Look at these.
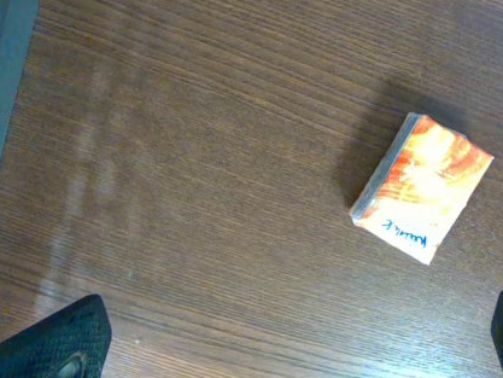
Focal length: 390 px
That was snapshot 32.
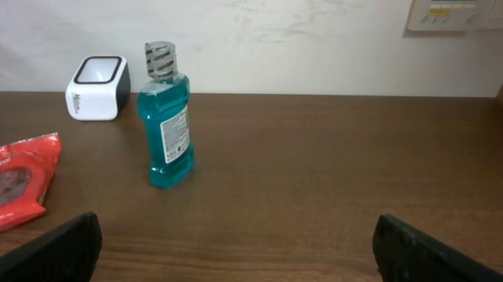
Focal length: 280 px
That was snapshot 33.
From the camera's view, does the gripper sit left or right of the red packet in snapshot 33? Right.
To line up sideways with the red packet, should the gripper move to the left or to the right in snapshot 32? Right.
